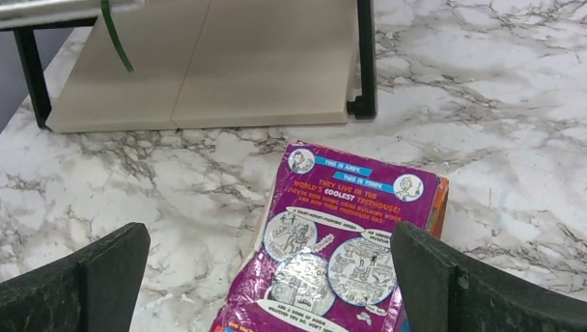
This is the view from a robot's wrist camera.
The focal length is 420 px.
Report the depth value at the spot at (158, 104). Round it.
Looks like 57 cm.
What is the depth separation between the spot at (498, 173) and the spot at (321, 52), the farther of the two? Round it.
About 11 cm.
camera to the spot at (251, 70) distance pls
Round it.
I'd estimate 54 cm.
